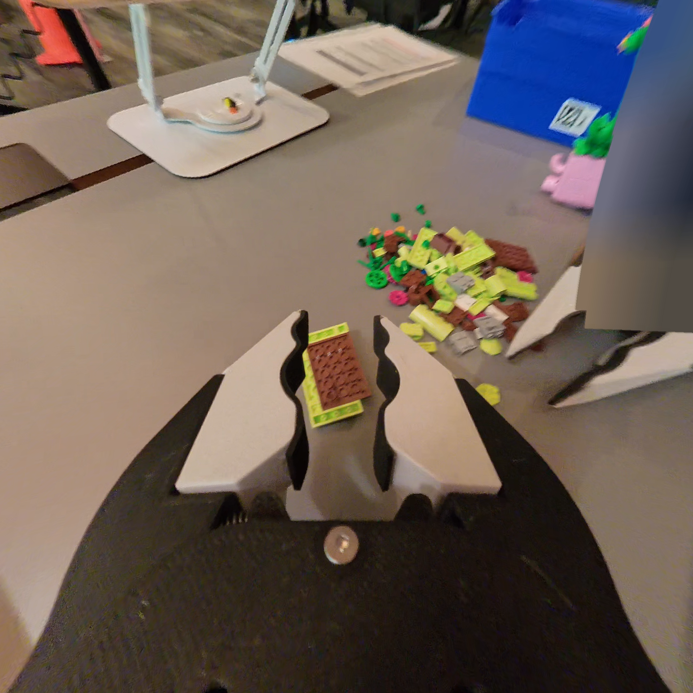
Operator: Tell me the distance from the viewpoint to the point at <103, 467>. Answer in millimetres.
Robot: 163 millimetres
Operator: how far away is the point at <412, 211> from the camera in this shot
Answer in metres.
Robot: 0.303 metres
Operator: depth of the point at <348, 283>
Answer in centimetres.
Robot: 24.6 centimetres
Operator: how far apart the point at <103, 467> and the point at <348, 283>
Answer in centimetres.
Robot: 20.1 centimetres
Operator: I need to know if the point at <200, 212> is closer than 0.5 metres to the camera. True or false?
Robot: true
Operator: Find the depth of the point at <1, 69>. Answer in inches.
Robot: 73.7 inches
